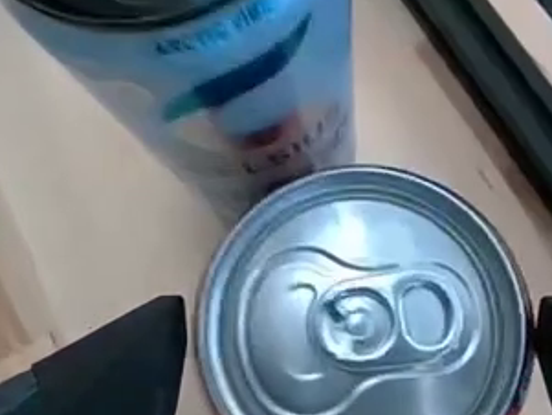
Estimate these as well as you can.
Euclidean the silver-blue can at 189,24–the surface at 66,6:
1.8 centimetres
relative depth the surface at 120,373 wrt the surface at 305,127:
-4.3 centimetres
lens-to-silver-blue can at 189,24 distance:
7.9 centimetres
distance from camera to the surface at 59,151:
25.2 centimetres
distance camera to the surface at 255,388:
9.8 centimetres
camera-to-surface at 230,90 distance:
9.5 centimetres
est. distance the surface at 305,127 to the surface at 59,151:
16.3 centimetres
